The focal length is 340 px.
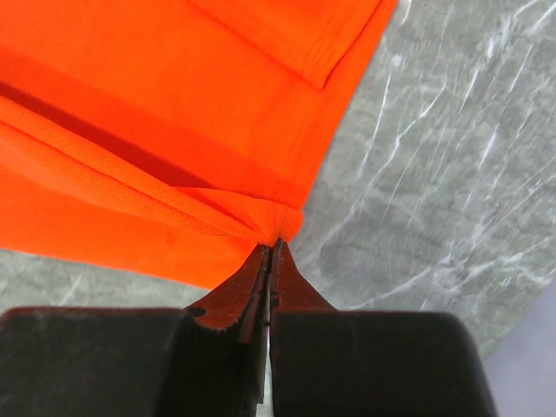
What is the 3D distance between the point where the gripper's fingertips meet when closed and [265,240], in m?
0.01

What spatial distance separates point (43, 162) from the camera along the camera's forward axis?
0.506 ft

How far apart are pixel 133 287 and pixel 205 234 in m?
0.06

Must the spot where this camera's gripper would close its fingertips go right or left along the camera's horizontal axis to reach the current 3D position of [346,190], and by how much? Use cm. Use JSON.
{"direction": "right", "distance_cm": 4.0}

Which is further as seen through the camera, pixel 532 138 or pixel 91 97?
pixel 532 138

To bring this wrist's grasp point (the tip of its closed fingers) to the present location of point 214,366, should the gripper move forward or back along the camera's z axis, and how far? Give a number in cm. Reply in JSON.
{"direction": "back", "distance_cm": 10.1}

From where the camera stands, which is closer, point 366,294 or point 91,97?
point 91,97

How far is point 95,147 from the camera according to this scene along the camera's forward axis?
0.515 ft

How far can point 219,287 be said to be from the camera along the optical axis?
9.4 centimetres

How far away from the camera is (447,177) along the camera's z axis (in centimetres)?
20.1

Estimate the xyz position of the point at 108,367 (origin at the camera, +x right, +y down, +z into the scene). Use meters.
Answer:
(-0.016, 0.015, 0.031)

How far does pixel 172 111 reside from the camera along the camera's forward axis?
164 mm

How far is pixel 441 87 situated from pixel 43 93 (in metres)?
0.20

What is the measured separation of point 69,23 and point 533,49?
23.4 centimetres

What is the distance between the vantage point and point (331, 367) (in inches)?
1.21

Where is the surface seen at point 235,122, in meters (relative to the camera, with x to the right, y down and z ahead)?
(-0.024, -0.042, 0.170)

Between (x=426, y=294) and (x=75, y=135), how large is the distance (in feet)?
0.72

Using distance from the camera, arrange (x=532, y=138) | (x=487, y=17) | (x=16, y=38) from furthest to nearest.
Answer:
(x=532, y=138), (x=487, y=17), (x=16, y=38)

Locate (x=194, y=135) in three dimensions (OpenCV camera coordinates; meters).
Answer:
(-0.045, -0.035, 0.169)

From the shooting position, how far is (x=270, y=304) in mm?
82

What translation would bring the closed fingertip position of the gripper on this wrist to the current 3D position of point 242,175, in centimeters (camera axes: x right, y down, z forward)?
(-1.6, -3.5, 2.9)

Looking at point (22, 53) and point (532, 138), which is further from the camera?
point (532, 138)

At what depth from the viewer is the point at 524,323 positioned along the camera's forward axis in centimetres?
24.7

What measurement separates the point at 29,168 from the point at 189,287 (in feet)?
0.32

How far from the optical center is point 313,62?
16.7cm

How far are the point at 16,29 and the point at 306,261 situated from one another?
0.575ft

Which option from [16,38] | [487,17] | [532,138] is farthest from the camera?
[532,138]
